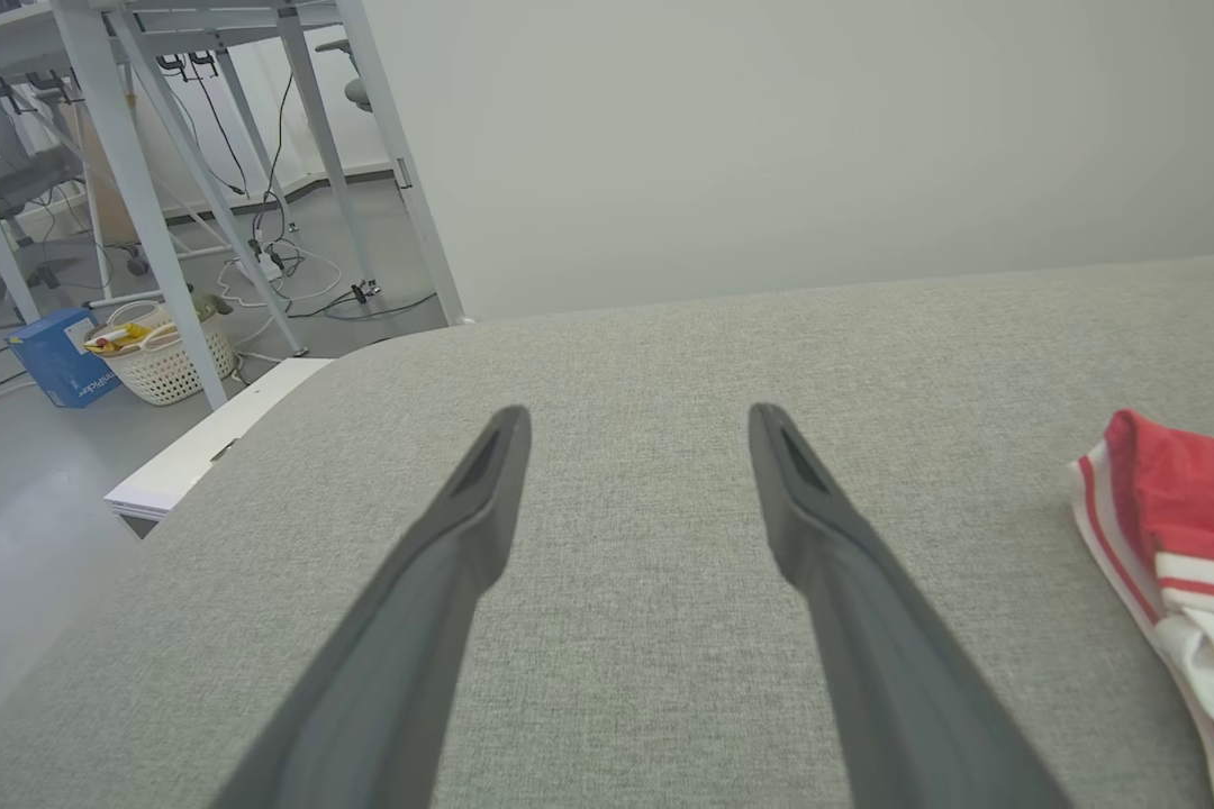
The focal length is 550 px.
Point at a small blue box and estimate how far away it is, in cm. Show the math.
Location: (71, 374)
Endpoints: (44, 317), (87, 404)
Size in pixels = sqrt((87 - 44)^2 + (404 - 317)^2) = 97 px
True size: about 22.5 cm
Depth = focal length * true size / size in pixels = 550 * 22.5 / 97 = 127.6 cm
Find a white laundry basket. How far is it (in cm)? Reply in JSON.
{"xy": [151, 366], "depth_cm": 117.3}
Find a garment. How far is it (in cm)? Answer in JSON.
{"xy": [1205, 518], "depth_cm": 17.1}
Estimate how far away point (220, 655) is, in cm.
23.3
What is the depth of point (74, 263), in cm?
215.3
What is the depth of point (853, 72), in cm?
53.4
